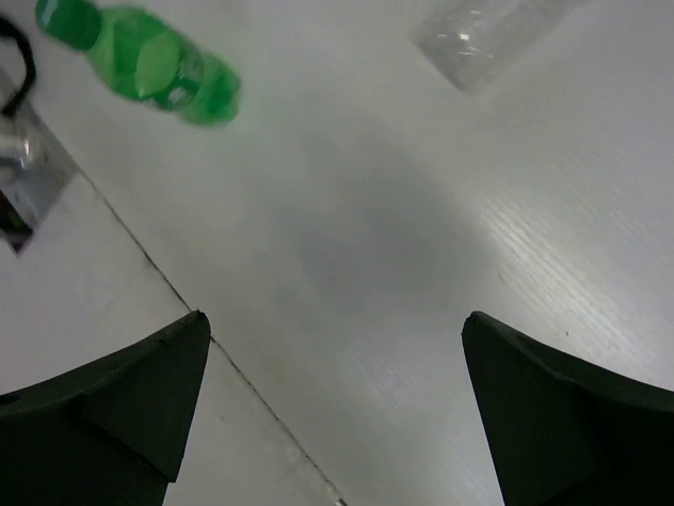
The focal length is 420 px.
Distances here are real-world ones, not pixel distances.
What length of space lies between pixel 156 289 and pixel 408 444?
27.7 cm

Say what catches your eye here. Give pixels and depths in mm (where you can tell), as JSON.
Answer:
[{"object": "green bottle", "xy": [144, 63], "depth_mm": 283}, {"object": "clear bottle", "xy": [485, 35]}]

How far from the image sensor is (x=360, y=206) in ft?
1.154

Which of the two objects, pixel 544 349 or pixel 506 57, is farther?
pixel 506 57

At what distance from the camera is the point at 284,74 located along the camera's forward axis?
1.209 ft

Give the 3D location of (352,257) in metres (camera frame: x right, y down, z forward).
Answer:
(0.013, 0.004, 0.355)

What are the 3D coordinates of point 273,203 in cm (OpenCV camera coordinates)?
(-5.6, -4.4, 37.6)

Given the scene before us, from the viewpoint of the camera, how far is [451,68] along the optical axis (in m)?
0.325

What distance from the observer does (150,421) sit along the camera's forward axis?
0.101 meters

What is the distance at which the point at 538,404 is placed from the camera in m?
0.093

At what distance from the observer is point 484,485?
329 millimetres

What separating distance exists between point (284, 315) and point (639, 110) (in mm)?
314

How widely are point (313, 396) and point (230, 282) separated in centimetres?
12.8

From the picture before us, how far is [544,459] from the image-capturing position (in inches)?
3.56

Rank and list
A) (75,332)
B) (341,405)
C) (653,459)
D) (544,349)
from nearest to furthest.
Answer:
1. (653,459)
2. (544,349)
3. (341,405)
4. (75,332)

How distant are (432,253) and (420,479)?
18.9cm

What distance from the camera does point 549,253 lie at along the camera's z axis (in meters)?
0.308

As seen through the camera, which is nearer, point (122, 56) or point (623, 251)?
point (122, 56)
